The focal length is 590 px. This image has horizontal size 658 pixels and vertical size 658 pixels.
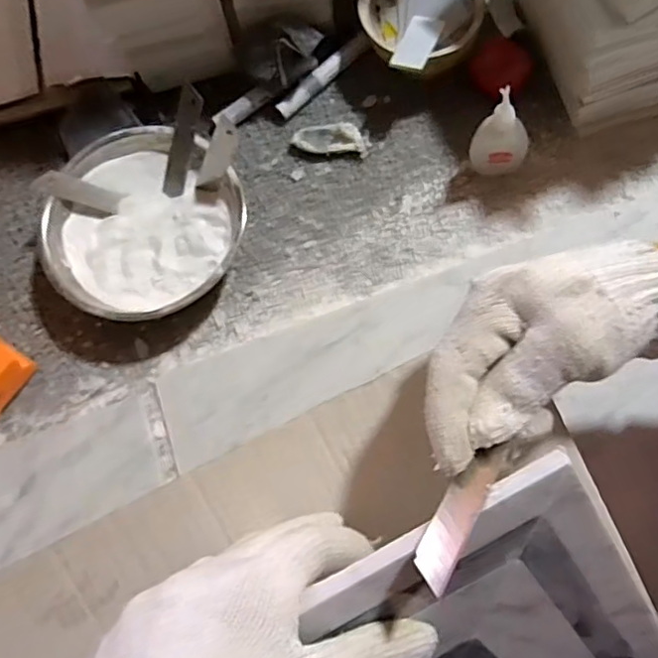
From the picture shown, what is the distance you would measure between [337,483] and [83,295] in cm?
23.8

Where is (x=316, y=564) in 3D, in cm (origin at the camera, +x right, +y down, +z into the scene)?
(-0.2, 10.4, 27.1)

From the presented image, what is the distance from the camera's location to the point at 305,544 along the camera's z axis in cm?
27.4

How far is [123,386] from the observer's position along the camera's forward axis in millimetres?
492

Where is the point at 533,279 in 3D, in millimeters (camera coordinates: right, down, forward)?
(93, -22, 250)

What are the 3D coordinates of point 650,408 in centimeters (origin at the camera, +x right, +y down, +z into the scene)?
(24.1, 6.0, 40.3)

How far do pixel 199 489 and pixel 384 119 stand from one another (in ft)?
1.083

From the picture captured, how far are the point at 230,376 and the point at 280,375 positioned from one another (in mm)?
38

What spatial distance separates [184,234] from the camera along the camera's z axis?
48.2 cm

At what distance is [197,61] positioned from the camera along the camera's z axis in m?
0.501

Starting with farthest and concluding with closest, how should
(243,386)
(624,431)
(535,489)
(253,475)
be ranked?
(243,386), (624,431), (253,475), (535,489)

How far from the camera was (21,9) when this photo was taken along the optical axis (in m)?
0.552

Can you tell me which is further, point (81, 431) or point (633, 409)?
point (81, 431)

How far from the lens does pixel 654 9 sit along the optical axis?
319 mm

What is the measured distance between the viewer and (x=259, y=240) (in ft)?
1.648

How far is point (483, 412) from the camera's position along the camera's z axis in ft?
0.823

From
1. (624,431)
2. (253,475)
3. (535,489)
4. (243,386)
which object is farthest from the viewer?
(243,386)

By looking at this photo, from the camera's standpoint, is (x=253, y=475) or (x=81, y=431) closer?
(x=253, y=475)

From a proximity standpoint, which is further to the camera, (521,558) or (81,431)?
(81,431)

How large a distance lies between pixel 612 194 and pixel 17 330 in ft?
1.607

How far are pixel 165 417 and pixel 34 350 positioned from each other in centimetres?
12.2

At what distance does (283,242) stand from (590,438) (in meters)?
0.287

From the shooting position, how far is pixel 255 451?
0.355 m
